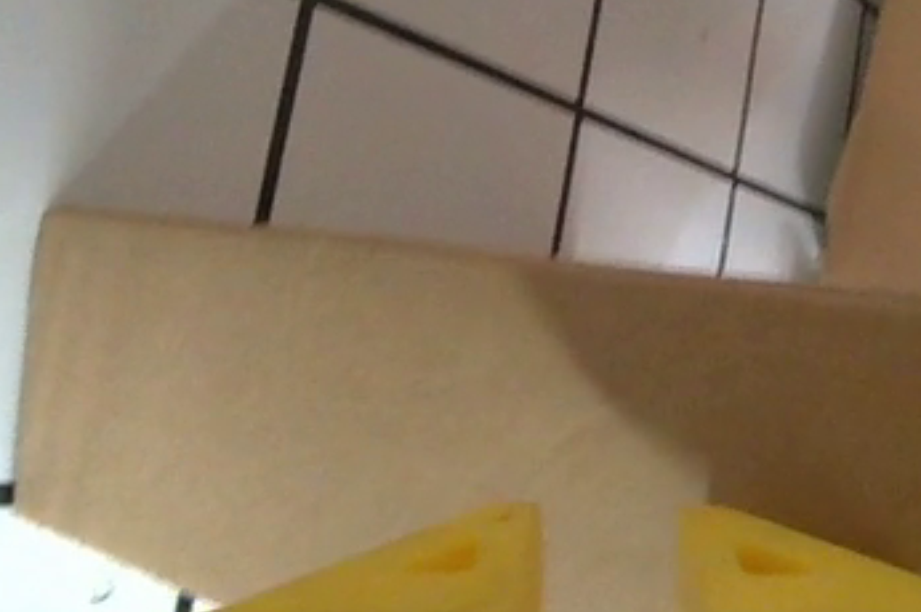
(1) How far left or right of the fingertips is the cardboard at 259,403? Use cm. Just the number. Count right as positive.
Solution: -4.5
(2) How far ahead of the fingertips is the cardboard at 259,403, measured along the gripper's pointing direction? Use cm. Just the number.
Solution: 4.1
